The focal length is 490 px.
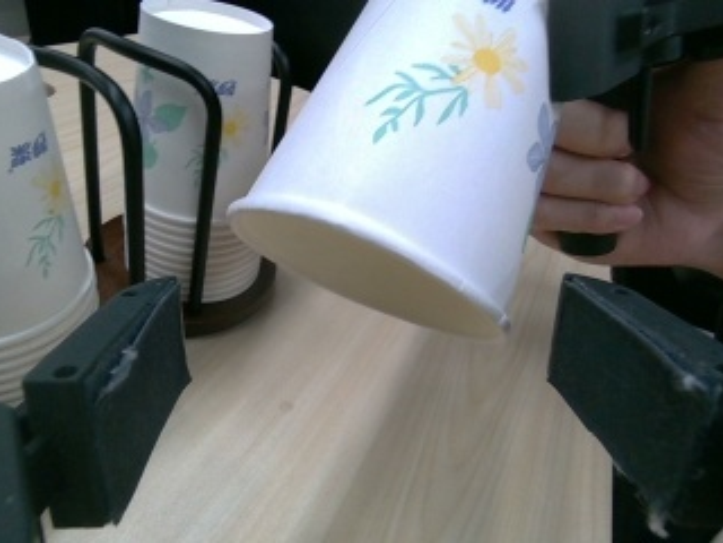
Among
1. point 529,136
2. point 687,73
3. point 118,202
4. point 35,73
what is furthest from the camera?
point 118,202

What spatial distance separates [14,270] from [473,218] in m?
0.133

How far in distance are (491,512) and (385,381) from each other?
0.076 metres

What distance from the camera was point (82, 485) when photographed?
2.48 inches

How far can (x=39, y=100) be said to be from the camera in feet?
0.429

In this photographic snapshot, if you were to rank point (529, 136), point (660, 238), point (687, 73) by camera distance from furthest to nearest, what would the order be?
point (660, 238) > point (687, 73) > point (529, 136)

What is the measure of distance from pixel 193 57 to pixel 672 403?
182 millimetres

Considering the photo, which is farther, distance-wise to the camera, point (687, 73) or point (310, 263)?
point (687, 73)

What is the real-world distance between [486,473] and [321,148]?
192 mm

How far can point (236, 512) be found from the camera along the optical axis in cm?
18.2

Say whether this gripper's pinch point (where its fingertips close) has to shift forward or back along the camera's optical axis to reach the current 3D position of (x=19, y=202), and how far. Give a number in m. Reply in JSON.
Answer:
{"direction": "forward", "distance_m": 0.019}

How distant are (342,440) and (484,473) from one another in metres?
0.068

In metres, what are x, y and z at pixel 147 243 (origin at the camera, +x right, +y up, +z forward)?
(-0.101, 0.013, 0.222)

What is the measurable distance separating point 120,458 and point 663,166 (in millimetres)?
225

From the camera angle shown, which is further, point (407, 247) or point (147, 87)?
point (147, 87)

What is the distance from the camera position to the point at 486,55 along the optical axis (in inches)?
3.83

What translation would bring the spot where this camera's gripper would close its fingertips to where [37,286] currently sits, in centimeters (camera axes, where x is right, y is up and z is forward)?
(-10.4, 0.2, 3.4)

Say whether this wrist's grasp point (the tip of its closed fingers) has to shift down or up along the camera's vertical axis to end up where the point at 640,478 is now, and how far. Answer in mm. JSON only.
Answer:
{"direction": "down", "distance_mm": 24}

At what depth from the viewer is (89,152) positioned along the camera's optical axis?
0.211 m

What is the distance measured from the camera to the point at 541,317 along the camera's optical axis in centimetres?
34.3

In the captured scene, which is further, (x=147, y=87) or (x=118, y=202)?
(x=118, y=202)

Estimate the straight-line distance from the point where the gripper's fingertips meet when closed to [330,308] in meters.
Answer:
0.177

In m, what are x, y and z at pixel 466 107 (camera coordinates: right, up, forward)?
(0.020, 0.031, 0.094)

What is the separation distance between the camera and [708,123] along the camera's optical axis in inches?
7.51

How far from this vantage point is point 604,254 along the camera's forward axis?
22.2 cm

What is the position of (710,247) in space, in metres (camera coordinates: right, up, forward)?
(0.158, 0.011, 0.236)

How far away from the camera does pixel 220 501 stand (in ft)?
0.602
